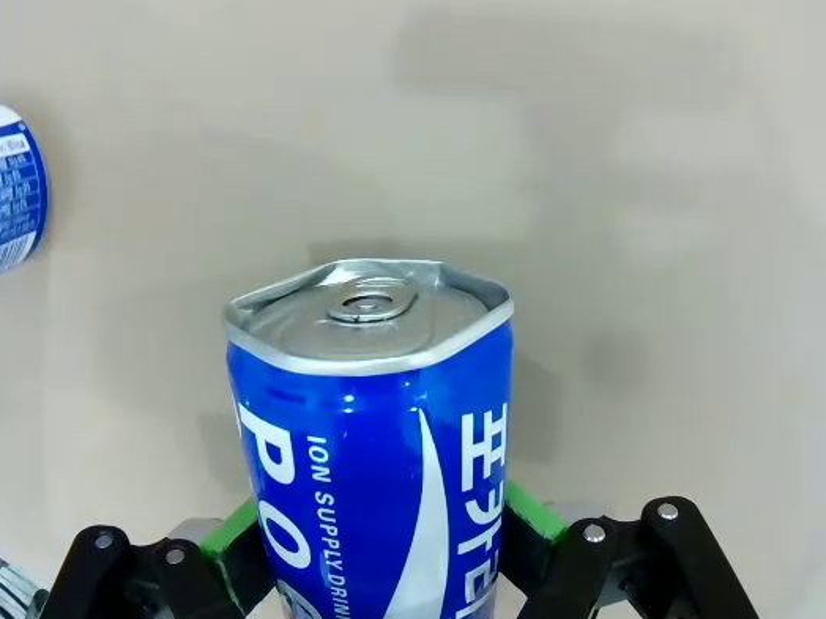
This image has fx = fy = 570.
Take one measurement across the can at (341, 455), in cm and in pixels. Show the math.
True size ≈ 4.4 cm
Edges: (245, 455), (505, 455)
Size in the image = 505 - 245 = 260 px
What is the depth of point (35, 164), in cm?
13.3
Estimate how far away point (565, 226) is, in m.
0.13
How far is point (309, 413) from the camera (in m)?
0.08
